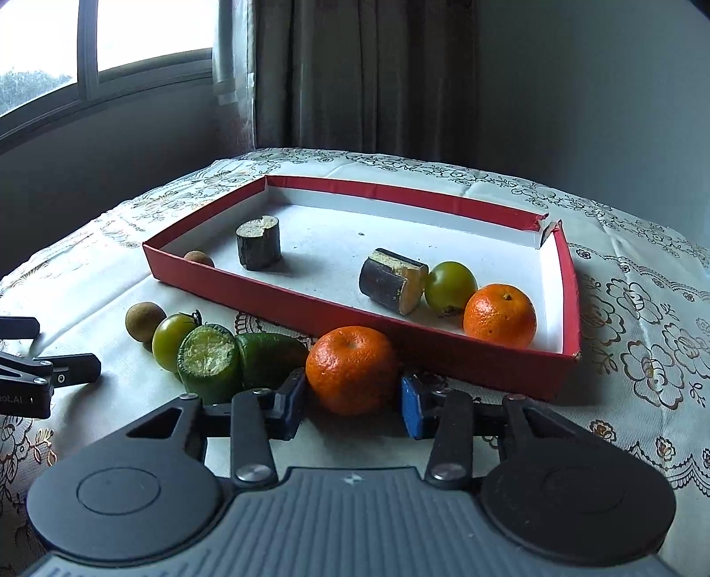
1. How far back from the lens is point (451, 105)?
1044 millimetres
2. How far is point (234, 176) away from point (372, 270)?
400 millimetres
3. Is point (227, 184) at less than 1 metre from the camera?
Yes
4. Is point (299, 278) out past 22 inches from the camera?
No
